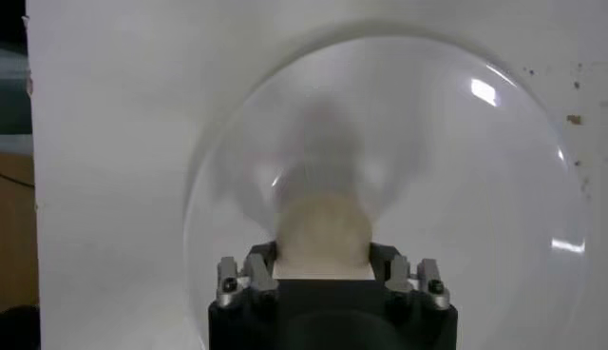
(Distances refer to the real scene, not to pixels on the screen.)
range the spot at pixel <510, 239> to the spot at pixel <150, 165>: 31 centimetres
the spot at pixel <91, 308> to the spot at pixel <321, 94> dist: 24 centimetres
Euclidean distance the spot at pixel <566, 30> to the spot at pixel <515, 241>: 19 centimetres
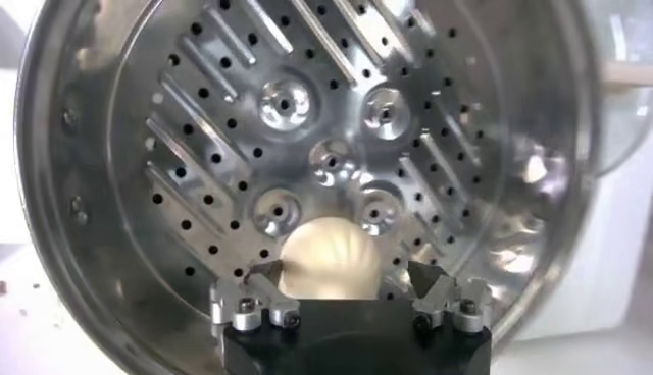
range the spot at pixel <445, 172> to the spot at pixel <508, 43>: 10 centimetres
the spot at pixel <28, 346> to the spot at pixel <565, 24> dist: 55 centimetres
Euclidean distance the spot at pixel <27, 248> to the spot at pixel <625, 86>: 71 centimetres
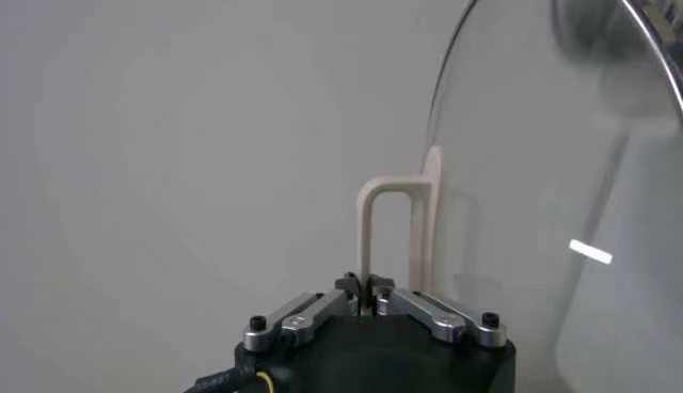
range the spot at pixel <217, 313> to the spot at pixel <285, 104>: 39 centimetres
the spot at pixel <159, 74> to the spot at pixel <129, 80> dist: 5 centimetres
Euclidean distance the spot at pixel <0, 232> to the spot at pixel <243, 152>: 50 centimetres
